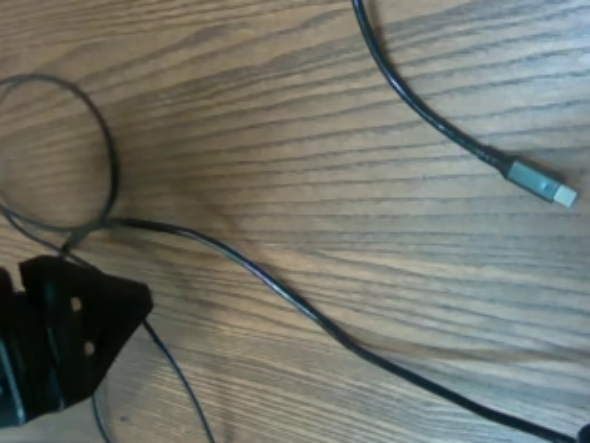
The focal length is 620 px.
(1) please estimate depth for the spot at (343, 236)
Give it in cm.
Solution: It's about 32.0 cm away.
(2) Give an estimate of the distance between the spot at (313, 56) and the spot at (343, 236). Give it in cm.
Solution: About 9.1 cm.
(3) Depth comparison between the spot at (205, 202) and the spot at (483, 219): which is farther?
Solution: Farther: the spot at (205, 202)
